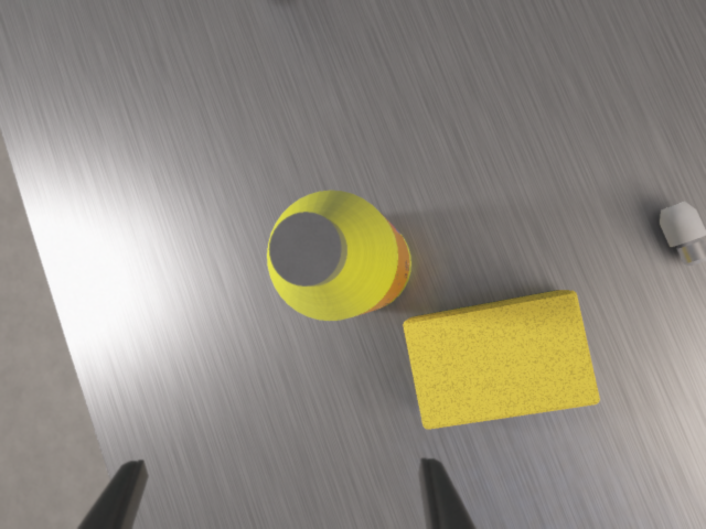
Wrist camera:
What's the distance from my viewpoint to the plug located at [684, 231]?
31.5 cm
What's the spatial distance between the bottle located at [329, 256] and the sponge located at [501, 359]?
14.4 cm
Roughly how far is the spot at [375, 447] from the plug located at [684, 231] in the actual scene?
22.8 cm
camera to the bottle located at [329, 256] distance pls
21.8 cm
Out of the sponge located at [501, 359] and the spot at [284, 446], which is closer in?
the sponge located at [501, 359]
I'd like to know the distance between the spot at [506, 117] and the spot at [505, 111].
0.4 cm
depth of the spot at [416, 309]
35.9 cm
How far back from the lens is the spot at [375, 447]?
36.0 cm
